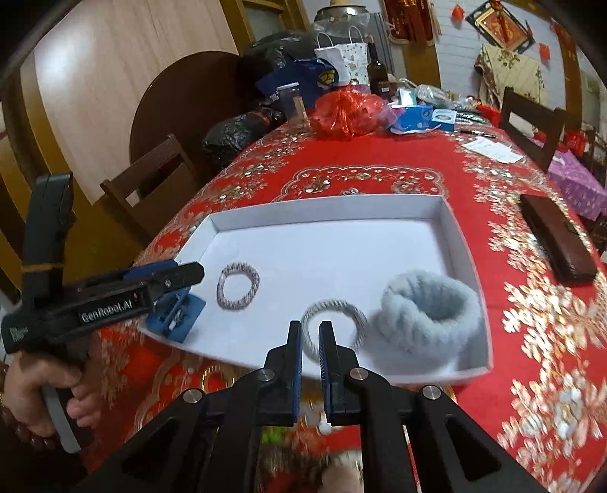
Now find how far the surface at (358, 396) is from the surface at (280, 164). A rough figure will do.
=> ~0.53 m
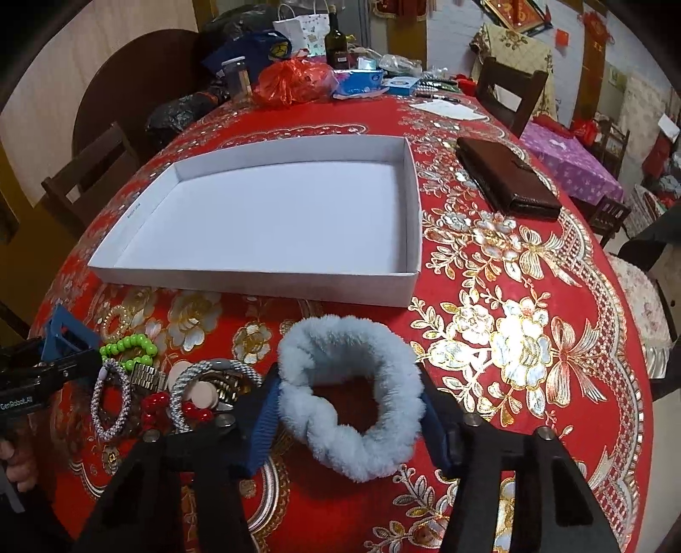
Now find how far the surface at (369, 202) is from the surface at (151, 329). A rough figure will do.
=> ~0.22 m
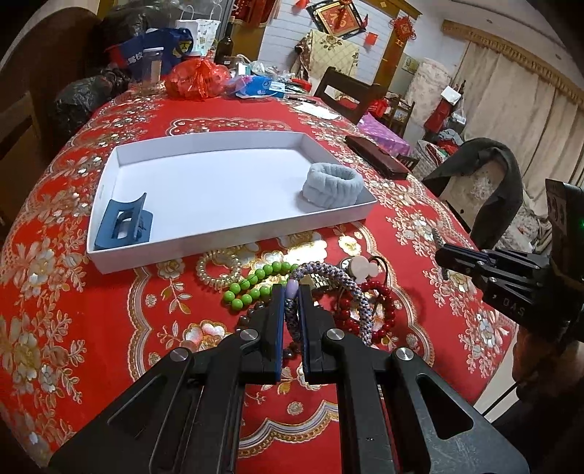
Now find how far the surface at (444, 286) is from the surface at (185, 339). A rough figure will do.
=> ~0.32 m
